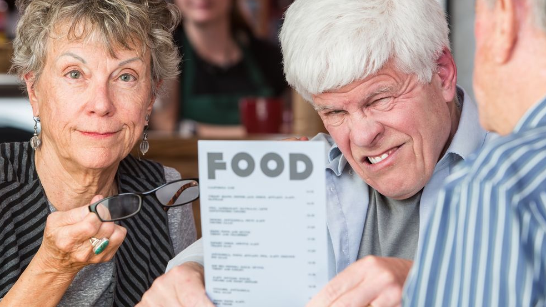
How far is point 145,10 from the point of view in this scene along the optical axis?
5.46 feet

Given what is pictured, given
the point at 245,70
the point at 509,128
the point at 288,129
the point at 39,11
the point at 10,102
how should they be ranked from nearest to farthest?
the point at 509,128, the point at 39,11, the point at 288,129, the point at 10,102, the point at 245,70

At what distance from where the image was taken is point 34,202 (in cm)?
162

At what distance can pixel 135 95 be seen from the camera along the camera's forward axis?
163 centimetres

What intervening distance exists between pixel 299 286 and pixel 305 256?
5 centimetres

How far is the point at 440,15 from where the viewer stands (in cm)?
147

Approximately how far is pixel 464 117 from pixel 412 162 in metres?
0.16

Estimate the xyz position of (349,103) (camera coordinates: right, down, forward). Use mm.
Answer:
(148, -97, 1438)

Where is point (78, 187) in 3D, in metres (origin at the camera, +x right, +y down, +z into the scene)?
(-0.44, 0.08, 1.66)

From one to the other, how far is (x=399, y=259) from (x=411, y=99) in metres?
0.47

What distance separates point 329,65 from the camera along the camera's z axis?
1.38 meters

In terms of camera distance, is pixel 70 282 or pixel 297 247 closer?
pixel 297 247

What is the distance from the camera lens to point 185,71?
4.92 metres

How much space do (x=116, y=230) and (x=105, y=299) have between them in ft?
1.26

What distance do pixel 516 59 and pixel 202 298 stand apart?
0.55 metres

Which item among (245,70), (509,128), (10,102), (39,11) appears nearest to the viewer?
(509,128)

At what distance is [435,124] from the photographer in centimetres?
148

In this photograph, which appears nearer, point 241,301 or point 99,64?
point 241,301

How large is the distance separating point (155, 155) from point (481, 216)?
2503 mm

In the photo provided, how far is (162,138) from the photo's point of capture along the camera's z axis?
10.4 feet

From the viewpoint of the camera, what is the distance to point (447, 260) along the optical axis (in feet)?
2.69

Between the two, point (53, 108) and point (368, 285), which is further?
point (53, 108)

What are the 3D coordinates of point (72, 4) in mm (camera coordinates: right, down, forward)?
(-441, -329, 1612)
